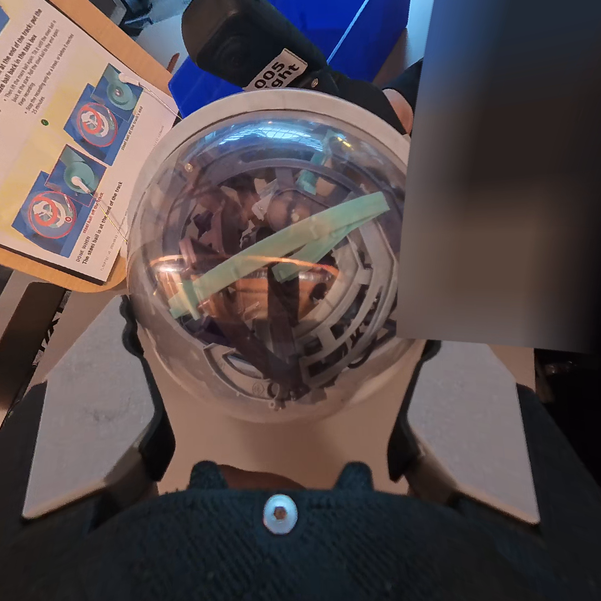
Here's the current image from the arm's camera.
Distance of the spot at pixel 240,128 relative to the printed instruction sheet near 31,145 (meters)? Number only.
0.351
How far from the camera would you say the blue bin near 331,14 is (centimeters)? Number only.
47.5
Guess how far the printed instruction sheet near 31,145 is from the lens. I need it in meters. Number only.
0.308
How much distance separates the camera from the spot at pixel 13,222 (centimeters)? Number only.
29.3
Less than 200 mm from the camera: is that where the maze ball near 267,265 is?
Yes
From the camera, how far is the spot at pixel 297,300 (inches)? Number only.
4.2
